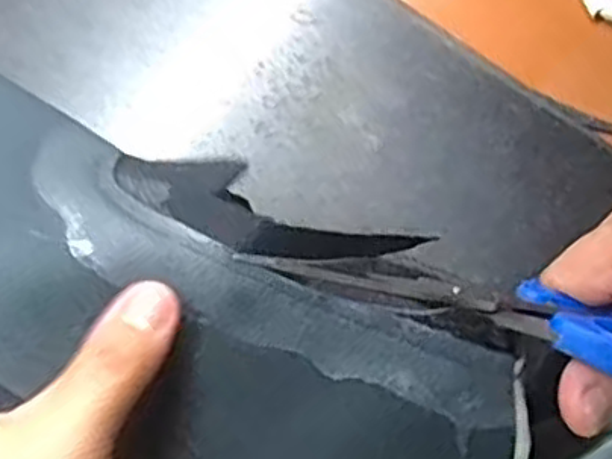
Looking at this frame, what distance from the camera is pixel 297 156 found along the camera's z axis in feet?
1.26

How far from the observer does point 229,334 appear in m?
0.28

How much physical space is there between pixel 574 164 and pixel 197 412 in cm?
20.0

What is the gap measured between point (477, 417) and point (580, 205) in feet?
0.44

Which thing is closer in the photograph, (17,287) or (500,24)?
(17,287)

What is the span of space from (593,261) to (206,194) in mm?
133

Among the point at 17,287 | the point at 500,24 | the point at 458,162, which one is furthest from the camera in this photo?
the point at 500,24

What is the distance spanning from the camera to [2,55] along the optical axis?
0.39 m

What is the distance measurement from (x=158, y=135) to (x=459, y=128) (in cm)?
13.0

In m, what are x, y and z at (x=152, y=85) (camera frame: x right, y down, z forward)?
(-0.066, -0.062, 0.390)

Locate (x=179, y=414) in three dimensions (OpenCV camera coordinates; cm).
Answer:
(-3.9, 5.7, 27.8)

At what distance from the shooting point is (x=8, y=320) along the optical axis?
265mm

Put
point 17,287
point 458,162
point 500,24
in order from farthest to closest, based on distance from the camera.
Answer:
point 500,24 > point 458,162 > point 17,287

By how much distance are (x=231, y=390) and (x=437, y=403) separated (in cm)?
6.4

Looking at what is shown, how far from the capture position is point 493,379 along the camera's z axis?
28.2 cm

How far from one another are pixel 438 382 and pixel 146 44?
0.675 ft

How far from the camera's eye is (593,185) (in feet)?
1.25

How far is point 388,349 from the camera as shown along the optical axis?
27.6 centimetres

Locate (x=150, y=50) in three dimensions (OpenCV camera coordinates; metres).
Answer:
(-0.068, -0.078, 0.394)

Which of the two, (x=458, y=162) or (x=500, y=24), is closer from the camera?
(x=458, y=162)

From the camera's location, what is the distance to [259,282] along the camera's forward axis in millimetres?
272

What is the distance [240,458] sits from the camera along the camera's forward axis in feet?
0.92
